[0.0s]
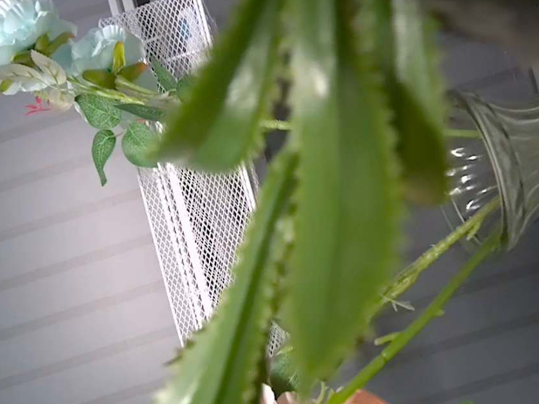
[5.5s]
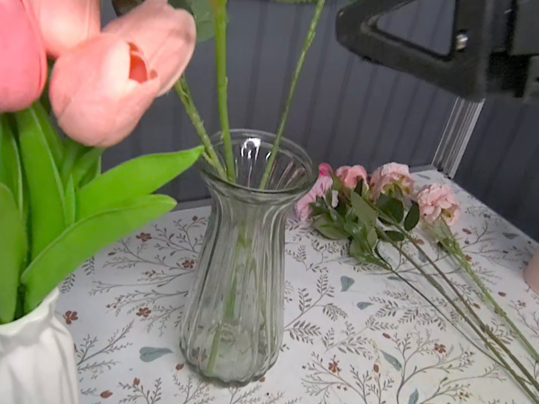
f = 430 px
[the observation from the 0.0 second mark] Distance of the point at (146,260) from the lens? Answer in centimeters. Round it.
55
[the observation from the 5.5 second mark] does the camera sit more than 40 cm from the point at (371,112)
yes
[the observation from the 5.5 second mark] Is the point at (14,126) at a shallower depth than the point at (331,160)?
yes
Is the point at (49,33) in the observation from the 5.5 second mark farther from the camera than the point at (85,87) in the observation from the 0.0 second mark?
no
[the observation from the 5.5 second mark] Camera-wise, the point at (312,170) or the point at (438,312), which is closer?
point at (312,170)
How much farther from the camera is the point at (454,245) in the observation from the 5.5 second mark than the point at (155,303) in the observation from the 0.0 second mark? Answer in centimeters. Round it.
10
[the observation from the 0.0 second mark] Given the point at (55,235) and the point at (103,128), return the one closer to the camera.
point at (103,128)
